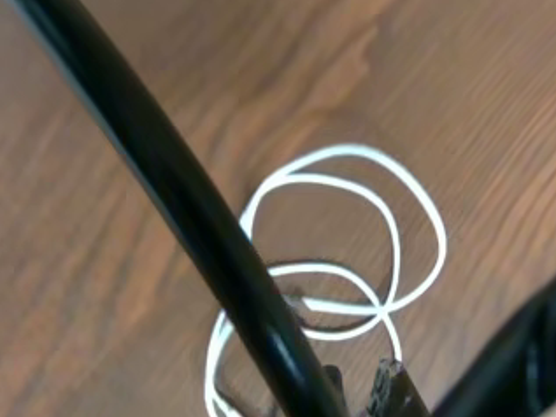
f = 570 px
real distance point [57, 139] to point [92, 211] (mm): 49
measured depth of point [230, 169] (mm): 338
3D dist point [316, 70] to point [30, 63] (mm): 172
